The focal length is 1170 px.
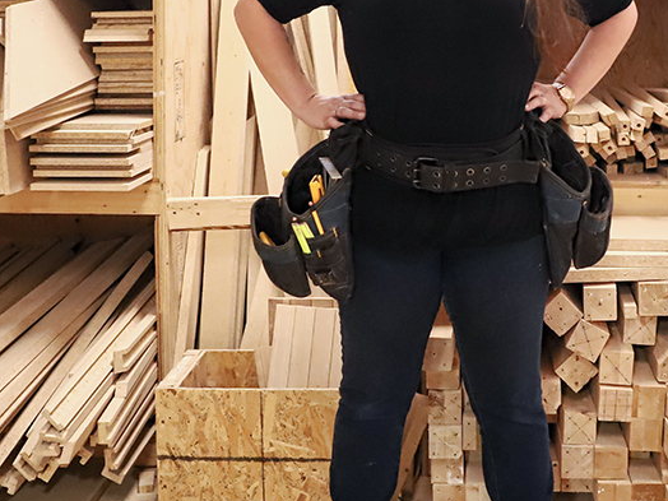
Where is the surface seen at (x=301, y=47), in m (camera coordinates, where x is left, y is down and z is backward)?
(0.11, -0.71, -4.10)

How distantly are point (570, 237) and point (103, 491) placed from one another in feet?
6.07

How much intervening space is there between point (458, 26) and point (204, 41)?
176 centimetres

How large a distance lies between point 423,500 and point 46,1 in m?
1.94

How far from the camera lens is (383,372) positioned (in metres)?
2.72

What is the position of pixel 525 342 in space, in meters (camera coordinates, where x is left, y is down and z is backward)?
(-0.44, 0.21, -2.71)

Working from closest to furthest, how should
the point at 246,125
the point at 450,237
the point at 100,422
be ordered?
the point at 450,237 < the point at 100,422 < the point at 246,125

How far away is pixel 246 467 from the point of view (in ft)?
11.2

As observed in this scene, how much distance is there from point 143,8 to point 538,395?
241 cm

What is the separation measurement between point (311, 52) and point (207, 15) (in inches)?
15.5

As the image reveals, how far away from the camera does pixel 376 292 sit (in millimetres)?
2665

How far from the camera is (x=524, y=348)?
2721 millimetres

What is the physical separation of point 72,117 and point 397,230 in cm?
147

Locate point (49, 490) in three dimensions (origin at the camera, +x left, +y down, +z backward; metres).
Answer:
(0.91, 0.76, -3.74)

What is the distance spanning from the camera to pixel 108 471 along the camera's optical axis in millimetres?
3446

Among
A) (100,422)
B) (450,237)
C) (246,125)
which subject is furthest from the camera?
(246,125)

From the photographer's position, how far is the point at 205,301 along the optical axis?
400 centimetres

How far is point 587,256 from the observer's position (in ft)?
9.10

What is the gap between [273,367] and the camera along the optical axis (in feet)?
12.2

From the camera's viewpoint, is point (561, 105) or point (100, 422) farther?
point (100, 422)

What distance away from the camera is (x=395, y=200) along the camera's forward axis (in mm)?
2611

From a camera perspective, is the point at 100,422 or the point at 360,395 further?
the point at 100,422

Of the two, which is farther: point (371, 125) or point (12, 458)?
point (12, 458)
